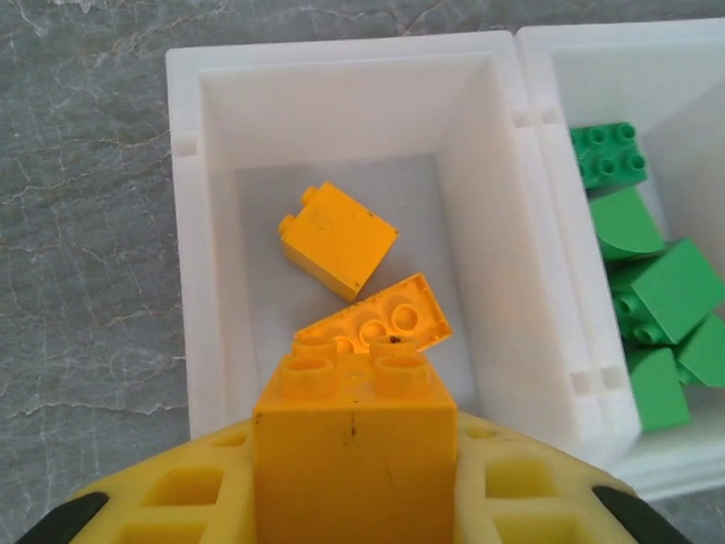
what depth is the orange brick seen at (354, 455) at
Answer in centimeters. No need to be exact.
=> 6 cm.
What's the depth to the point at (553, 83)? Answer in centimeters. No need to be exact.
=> 15 cm.
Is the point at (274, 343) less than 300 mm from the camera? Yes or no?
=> Yes.
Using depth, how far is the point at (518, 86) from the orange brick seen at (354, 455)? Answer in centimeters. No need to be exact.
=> 14 cm.
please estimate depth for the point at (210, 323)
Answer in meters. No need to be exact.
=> 0.13 m.
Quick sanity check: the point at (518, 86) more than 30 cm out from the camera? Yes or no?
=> No.
